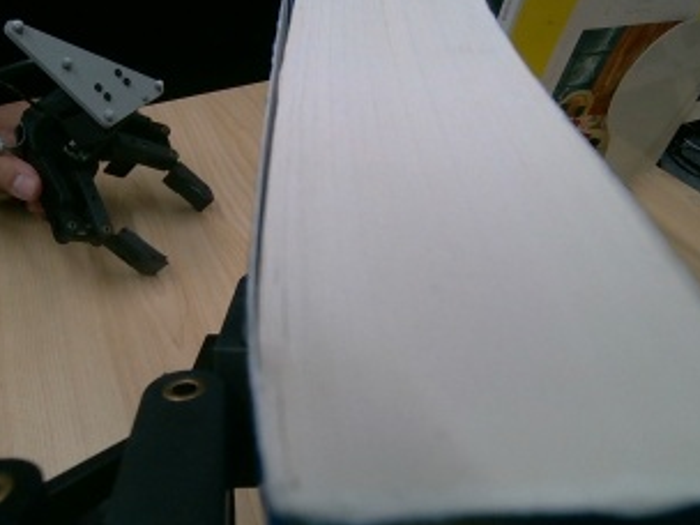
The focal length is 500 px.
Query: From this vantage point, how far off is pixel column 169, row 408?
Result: 65 mm
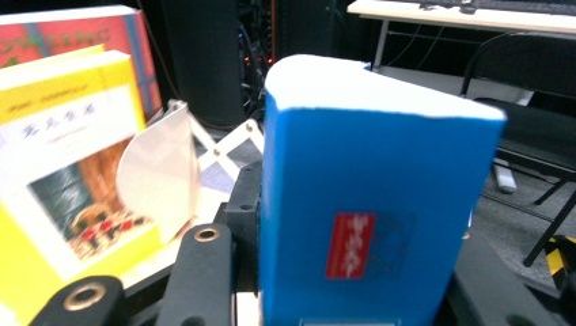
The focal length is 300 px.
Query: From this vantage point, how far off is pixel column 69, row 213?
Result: 235 mm
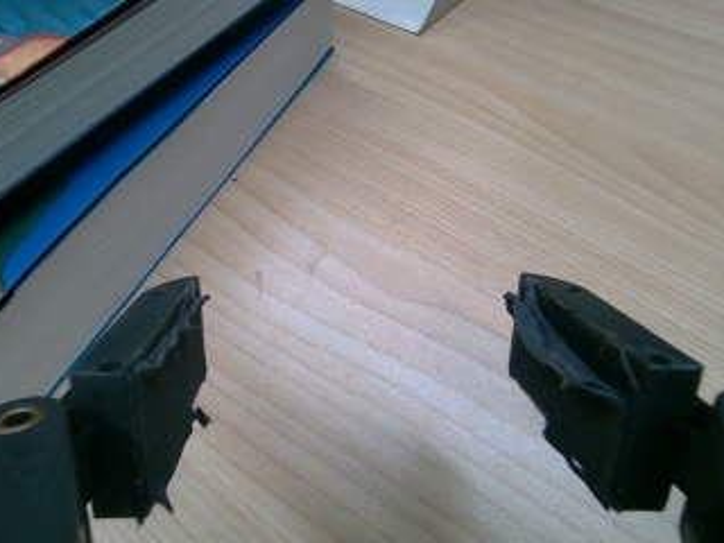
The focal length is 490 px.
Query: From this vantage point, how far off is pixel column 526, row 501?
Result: 123 mm
